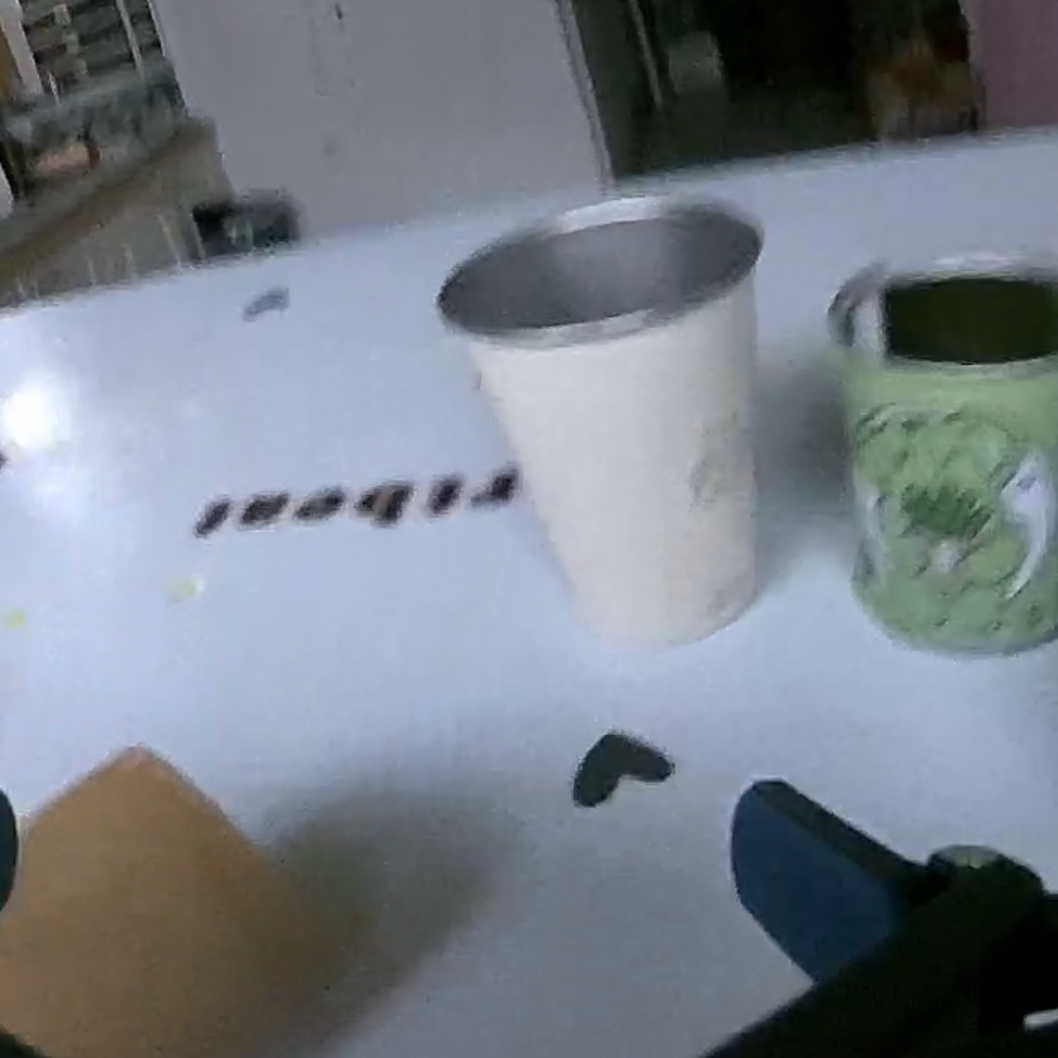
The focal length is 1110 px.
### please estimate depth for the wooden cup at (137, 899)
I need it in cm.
18.9 cm

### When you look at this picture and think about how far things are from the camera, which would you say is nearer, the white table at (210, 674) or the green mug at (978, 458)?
the green mug

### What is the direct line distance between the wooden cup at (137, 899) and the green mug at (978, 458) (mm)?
196 mm

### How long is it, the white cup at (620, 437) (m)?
0.115 m

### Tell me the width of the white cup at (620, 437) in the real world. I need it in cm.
6.3 cm

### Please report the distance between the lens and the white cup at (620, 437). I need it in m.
0.250 m

